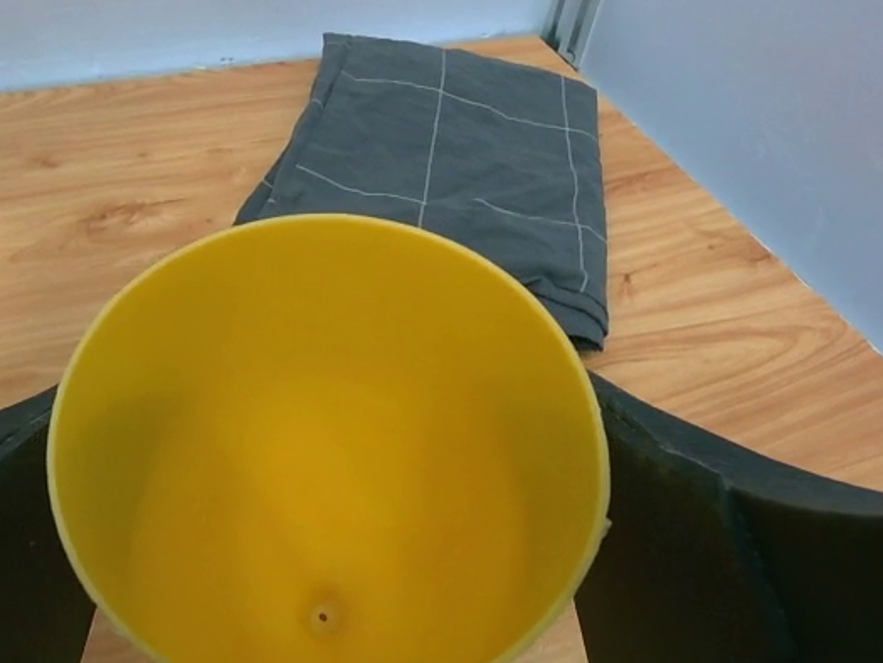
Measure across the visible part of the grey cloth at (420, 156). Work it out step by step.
True span ≈ 18.2 cm
Edge pixels: (302, 114), (604, 222)
Apparent span = sqrt((604 - 302)^2 + (222 - 114)^2) = 321 px
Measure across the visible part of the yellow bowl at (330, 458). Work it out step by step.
True span ≈ 8.2 cm
Edge pixels: (49, 452), (606, 452)
Apparent span = 606 - 49 = 557 px
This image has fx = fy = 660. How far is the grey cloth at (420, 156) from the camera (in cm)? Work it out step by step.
Distance from the camera = focal length * true span / apparent span = 660 * 18.2 / 321 = 37.4 cm
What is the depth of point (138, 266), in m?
0.341
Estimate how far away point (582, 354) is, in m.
0.321
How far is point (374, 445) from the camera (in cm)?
14.8
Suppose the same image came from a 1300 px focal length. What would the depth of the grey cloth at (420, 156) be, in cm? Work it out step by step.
Distance from the camera = focal length * true span / apparent span = 1300 * 18.2 / 321 = 73.7 cm
